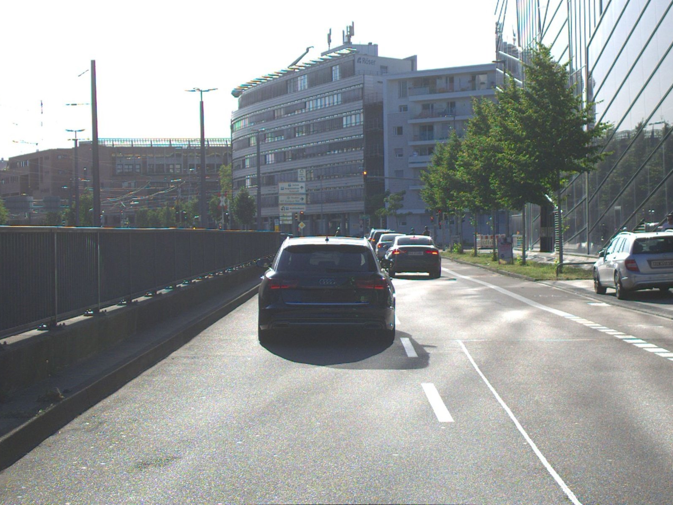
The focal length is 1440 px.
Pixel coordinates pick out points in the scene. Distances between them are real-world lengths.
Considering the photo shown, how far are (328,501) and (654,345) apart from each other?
36.7 ft

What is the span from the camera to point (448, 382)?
46.7ft

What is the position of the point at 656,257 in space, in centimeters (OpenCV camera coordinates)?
(691, 12, 3108)

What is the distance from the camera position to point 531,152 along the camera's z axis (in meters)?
46.7

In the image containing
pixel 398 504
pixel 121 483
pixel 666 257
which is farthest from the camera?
pixel 666 257

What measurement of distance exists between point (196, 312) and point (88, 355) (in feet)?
26.2

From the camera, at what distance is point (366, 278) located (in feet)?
59.4

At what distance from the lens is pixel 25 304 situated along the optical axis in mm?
12721

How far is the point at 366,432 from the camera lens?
420 inches

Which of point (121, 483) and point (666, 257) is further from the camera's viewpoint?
point (666, 257)

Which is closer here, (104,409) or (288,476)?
(288,476)

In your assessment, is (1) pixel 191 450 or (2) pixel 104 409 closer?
(1) pixel 191 450

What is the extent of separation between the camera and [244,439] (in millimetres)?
10338

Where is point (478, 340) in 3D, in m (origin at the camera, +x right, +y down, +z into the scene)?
(1.91, 1.18, 19.47)

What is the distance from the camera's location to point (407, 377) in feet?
47.8

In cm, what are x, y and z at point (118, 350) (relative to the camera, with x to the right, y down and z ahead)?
(-237, 106, 1571)

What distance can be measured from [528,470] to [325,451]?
1.47 meters

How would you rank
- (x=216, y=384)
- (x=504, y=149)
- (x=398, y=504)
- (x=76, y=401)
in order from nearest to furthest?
(x=398, y=504) → (x=76, y=401) → (x=216, y=384) → (x=504, y=149)

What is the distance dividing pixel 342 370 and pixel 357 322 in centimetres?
283

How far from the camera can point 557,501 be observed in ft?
26.7

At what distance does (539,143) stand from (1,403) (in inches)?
1437

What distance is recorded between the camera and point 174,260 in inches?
903

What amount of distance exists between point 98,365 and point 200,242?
12.4m
